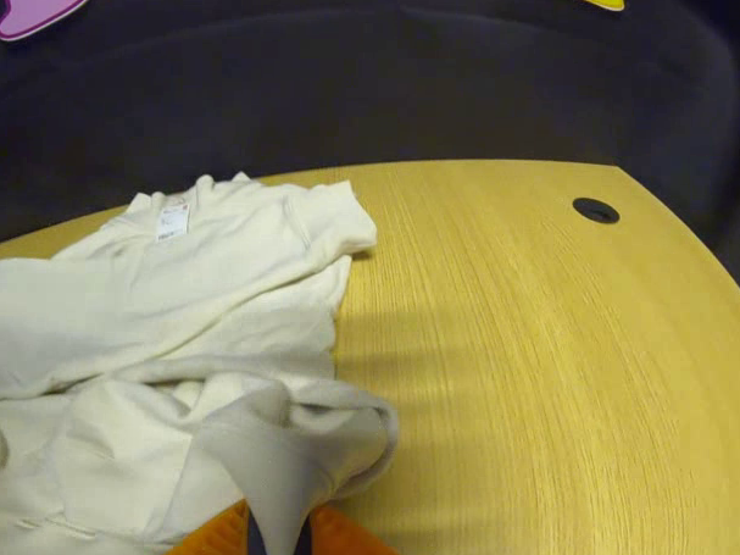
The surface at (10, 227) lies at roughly 0.445 m from the camera.
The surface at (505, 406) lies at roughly 0.222 m from the camera.
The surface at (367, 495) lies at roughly 0.182 m from the camera.
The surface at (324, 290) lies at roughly 0.290 m from the camera.
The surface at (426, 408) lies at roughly 0.226 m from the camera.
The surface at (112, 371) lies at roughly 0.218 m from the camera.
